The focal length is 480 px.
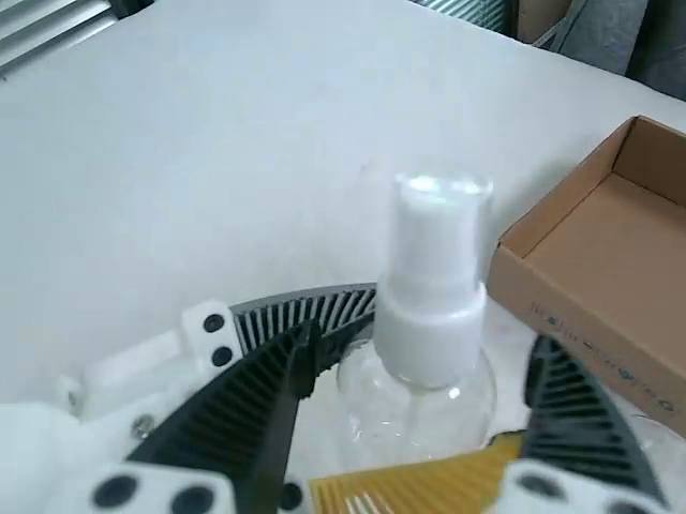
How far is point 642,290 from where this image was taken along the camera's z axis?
1.045ft

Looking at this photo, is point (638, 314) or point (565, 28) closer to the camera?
point (638, 314)

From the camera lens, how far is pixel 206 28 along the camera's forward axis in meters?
0.531

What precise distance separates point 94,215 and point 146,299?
0.106 meters

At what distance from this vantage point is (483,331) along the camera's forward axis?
12.07 inches

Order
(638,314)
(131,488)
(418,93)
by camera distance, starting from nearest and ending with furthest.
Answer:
(131,488) → (638,314) → (418,93)

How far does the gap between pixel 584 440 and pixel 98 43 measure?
61.1 cm

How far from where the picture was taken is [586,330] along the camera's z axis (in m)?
0.259

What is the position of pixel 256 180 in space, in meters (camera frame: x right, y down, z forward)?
(-0.079, -0.064, 0.399)

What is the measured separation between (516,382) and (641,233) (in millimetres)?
150

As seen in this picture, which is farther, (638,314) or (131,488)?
(638,314)

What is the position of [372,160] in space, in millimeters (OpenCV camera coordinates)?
(17, -81, 402)

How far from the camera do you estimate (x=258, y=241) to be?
0.357 meters

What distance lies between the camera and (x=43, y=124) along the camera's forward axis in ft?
1.528

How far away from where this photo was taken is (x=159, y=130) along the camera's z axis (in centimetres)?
44.7

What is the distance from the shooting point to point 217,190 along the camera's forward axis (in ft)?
1.301

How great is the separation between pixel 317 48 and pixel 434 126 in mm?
165

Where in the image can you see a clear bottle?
[418,394]
